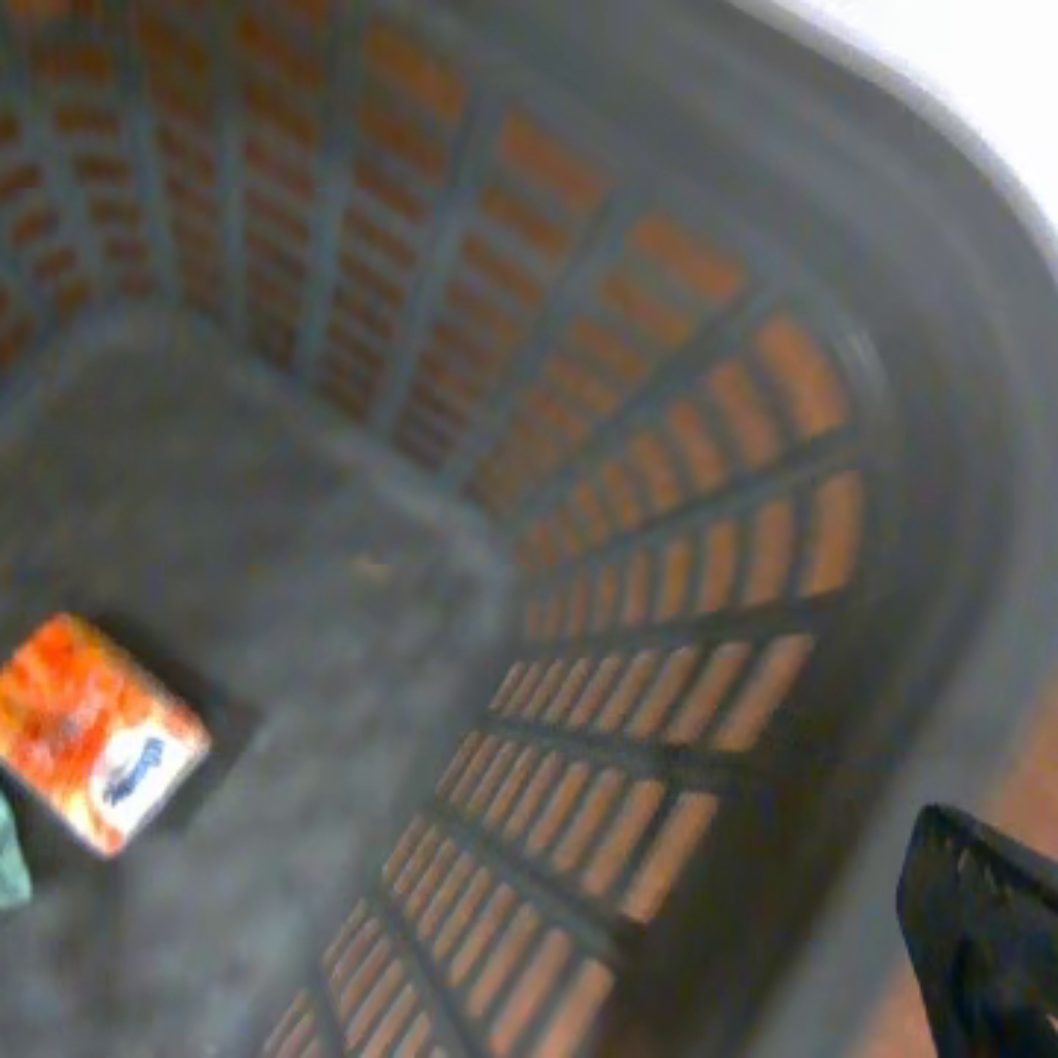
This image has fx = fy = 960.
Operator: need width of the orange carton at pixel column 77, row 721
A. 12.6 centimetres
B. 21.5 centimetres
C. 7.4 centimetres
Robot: C. 7.4 centimetres
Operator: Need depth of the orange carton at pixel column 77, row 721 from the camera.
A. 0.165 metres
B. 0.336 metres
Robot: B. 0.336 metres
